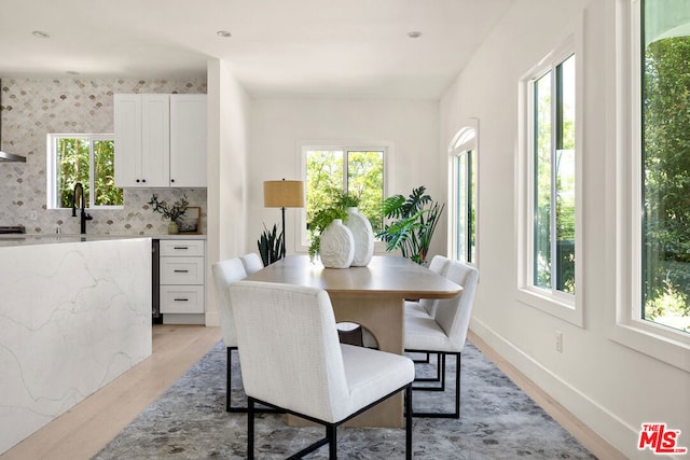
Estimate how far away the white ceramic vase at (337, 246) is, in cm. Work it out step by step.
Edges: (337, 219), (337, 268)
True size ≈ 26.8 cm
Size in pixels = 268 − 219 = 49 px
Focal length ≈ 490 px
Distance = focal length × true size ÷ size in pixels = 490 × 26.8 ÷ 49 = 268.0 cm
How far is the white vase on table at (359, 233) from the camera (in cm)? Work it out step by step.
Edges: (356, 207), (364, 266)
True size ≈ 34.4 cm
Size in pixels = √((364 − 356)² + (266 − 207)²) = 60 px
Distance = focal length × true size ÷ size in pixels = 490 × 34.4 ÷ 60 = 280.9 cm
